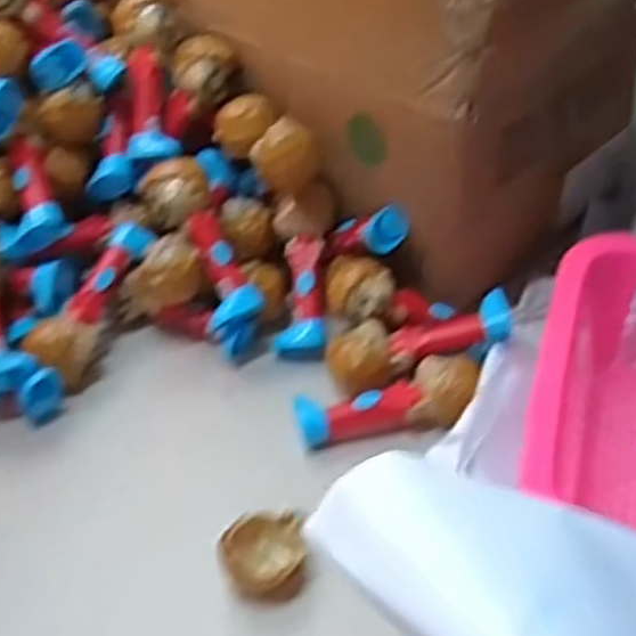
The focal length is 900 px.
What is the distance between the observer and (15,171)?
2.119ft

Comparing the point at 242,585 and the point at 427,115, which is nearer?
the point at 242,585

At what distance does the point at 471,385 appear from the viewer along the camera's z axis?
1.846ft

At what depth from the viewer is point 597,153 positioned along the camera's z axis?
0.73 m

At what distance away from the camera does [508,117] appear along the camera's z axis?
2.046 feet

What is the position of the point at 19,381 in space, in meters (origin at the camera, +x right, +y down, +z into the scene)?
(-0.191, 0.040, 0.585)

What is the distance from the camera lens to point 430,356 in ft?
1.94

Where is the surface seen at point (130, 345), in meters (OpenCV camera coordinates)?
(-0.133, 0.020, 0.642)

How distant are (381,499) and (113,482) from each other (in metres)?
0.30

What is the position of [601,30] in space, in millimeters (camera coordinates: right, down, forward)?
(216, -220, 672)

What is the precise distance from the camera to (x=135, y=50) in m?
0.64

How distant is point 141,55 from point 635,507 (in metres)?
0.45

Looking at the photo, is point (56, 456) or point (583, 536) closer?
point (583, 536)

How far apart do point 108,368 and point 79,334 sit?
0.04m

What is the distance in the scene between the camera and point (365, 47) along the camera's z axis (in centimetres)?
59.1

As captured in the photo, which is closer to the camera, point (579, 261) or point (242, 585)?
point (242, 585)

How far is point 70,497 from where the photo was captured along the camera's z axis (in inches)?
21.94

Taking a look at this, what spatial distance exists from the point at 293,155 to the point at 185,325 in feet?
0.47

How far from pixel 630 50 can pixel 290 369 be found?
377mm

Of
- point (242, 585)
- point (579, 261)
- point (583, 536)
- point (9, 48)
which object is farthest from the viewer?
point (9, 48)

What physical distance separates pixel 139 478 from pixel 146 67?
287mm

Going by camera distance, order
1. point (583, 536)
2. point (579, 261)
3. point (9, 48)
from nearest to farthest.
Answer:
point (583, 536), point (579, 261), point (9, 48)

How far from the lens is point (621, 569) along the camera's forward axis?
299 millimetres
